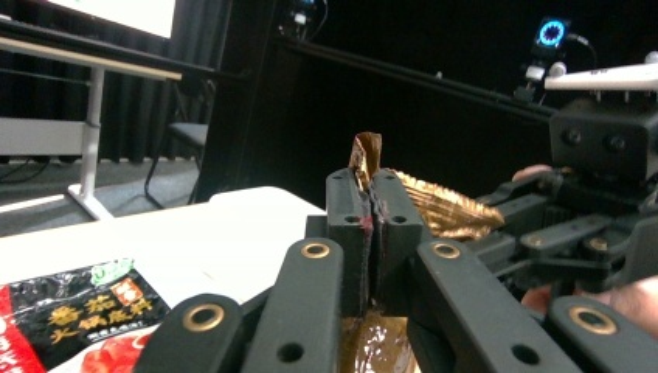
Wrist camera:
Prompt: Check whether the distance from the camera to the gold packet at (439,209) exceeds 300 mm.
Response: no

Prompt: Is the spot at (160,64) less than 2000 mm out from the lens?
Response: yes

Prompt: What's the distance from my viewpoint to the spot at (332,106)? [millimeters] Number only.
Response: 1365

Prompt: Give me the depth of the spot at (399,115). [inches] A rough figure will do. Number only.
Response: 48

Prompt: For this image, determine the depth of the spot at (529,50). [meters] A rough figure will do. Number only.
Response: 1.01

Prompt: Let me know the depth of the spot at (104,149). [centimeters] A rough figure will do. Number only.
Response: 211

